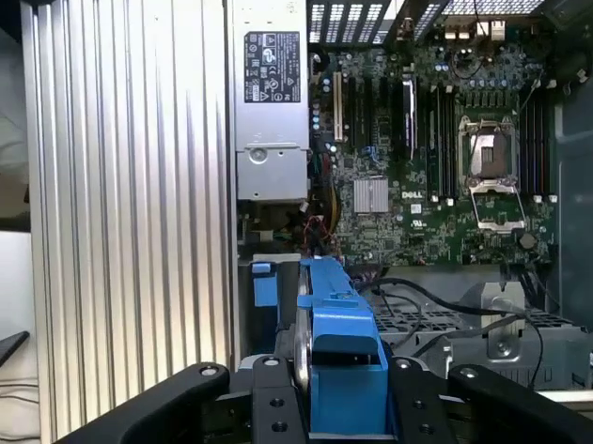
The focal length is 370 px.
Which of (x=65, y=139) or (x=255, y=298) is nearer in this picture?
(x=255, y=298)

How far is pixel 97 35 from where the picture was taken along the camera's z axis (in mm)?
512

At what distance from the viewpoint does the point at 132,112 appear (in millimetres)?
518

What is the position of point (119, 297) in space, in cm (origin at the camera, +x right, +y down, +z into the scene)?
(-24.9, 10.6, 52.2)

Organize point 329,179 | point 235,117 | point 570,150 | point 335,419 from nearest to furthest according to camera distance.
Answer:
1. point 335,419
2. point 235,117
3. point 329,179
4. point 570,150

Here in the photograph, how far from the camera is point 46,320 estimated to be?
0.527 meters

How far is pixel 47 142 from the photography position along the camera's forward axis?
526mm

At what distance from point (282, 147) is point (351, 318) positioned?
262mm

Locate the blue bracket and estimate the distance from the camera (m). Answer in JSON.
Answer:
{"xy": [337, 320], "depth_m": 0.102}

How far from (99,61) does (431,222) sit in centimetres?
50.7

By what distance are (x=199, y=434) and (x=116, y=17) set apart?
57.4 centimetres

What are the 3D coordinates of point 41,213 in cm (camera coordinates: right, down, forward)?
(-36.7, -1.2, 53.2)

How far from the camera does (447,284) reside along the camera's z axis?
510 millimetres

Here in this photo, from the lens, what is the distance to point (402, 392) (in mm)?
90

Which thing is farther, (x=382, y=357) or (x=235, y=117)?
(x=235, y=117)

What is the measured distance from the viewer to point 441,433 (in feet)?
0.248

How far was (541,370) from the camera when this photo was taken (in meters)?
0.409

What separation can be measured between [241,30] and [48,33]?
13.68 inches
